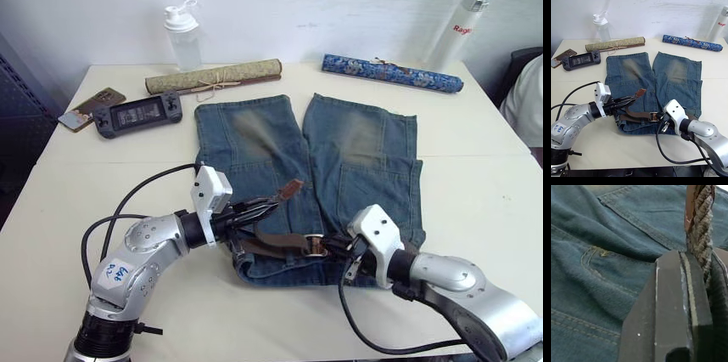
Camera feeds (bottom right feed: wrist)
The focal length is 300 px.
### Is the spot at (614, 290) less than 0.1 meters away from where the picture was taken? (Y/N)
N

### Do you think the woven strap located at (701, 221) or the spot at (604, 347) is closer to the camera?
woven strap located at (701, 221)

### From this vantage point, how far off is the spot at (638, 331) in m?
0.062

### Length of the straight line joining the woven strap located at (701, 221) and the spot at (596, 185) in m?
0.303

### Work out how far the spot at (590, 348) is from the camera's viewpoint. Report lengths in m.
0.201

